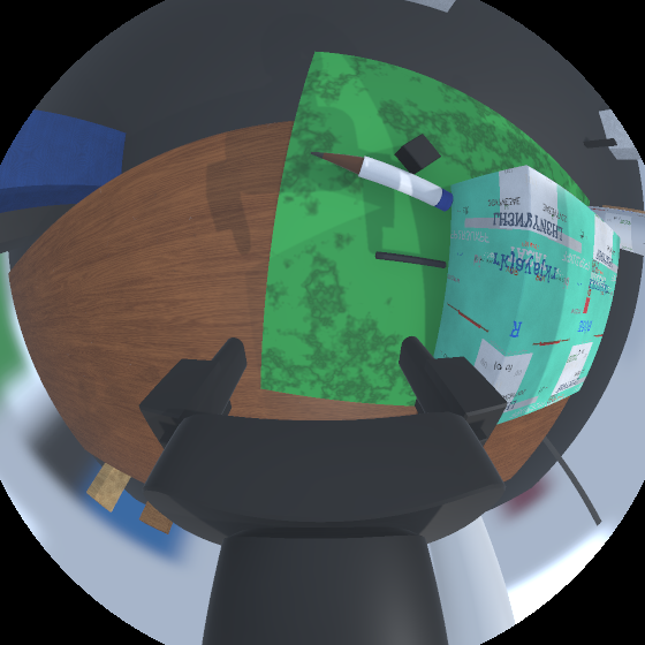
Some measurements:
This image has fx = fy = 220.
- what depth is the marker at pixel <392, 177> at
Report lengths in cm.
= 14.3
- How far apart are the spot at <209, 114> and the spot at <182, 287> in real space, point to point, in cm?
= 99.5
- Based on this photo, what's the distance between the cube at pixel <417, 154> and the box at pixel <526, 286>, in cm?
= 12.5
